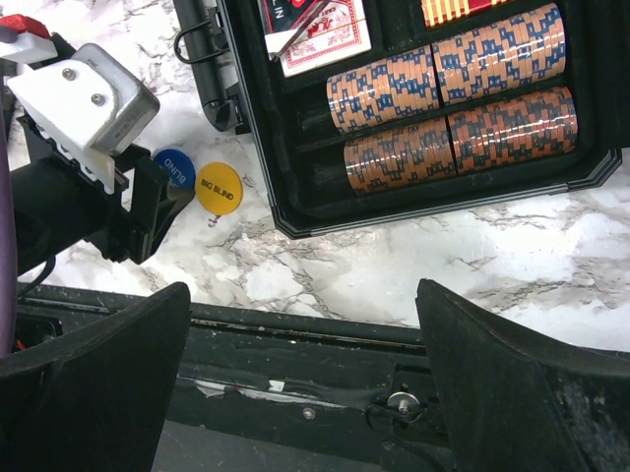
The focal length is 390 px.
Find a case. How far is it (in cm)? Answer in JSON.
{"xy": [313, 201], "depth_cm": 29.2}
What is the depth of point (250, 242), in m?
0.355
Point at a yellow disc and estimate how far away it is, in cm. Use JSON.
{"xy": [218, 186], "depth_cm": 34.7}
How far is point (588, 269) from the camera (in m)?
0.271
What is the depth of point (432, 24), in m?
0.240
